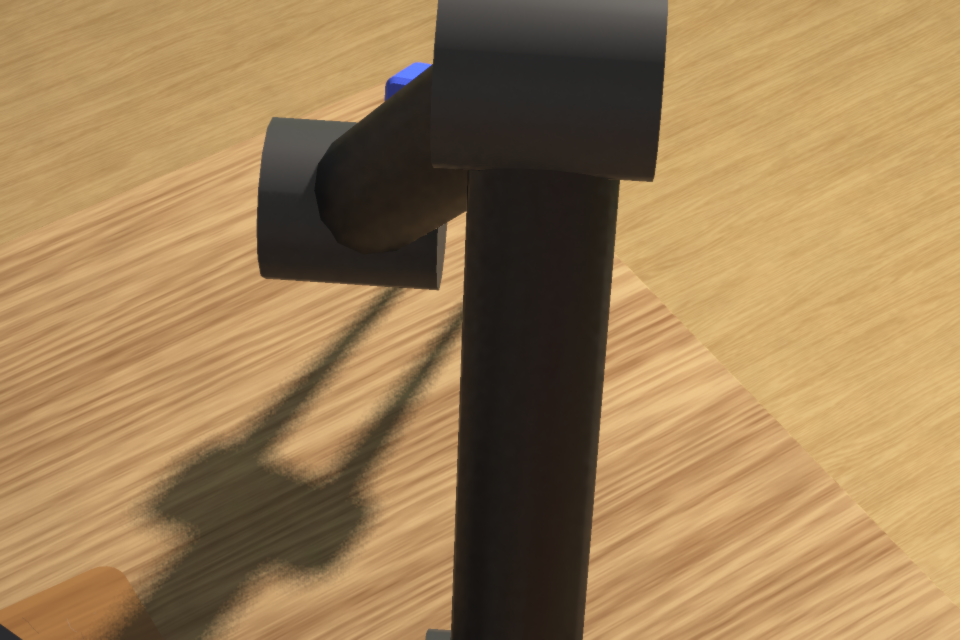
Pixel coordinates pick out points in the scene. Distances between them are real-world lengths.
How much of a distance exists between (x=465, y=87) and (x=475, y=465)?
0.181m

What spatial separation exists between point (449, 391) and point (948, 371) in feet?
4.201

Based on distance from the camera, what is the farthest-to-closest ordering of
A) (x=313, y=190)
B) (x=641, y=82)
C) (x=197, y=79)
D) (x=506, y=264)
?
1. (x=197, y=79)
2. (x=313, y=190)
3. (x=506, y=264)
4. (x=641, y=82)

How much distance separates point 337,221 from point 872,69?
1919mm

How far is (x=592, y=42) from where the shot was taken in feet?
2.578

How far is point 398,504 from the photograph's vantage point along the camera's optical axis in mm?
1247

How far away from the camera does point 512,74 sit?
30.97 inches

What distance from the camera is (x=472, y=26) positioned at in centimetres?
78.8

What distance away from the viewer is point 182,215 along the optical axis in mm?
1397

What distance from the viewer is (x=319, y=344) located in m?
1.326

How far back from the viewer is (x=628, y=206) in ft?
8.632

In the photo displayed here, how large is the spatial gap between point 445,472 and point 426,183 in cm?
39.6

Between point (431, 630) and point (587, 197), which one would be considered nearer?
point (587, 197)

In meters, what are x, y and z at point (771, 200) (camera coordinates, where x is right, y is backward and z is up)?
(0.345, -2.642, 0.142)

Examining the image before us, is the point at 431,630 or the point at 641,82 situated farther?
the point at 431,630

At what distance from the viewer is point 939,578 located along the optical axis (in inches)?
89.66

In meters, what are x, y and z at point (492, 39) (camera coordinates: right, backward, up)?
(0.004, -0.787, 0.099)

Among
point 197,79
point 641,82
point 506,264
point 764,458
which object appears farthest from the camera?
point 197,79

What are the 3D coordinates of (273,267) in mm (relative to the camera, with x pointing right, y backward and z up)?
(-94, -1018, 24)

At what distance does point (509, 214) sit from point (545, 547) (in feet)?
0.526

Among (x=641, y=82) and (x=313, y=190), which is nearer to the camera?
(x=641, y=82)

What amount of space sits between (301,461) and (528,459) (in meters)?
0.398

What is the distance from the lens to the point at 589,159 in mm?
804
